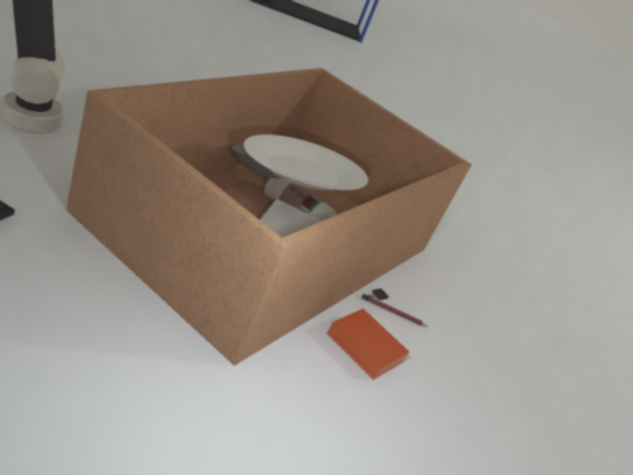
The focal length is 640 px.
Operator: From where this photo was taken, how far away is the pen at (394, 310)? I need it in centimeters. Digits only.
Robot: 115.4
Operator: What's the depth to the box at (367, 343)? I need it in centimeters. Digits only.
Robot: 102.1
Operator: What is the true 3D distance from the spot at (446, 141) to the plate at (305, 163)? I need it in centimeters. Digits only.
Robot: 90.9
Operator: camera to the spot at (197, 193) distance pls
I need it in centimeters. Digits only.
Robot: 87.2
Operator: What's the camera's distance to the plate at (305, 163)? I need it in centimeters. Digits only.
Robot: 118.1
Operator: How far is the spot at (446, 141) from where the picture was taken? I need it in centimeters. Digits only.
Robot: 197.1
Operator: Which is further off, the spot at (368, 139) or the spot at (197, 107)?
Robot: spot at (368, 139)
